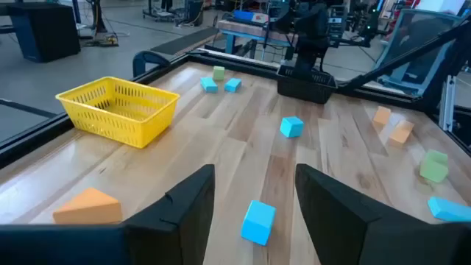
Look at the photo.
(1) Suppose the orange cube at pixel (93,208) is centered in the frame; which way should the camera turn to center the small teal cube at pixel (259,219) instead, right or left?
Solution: right
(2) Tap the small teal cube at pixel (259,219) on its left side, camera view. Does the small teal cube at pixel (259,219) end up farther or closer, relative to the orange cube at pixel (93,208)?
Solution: farther
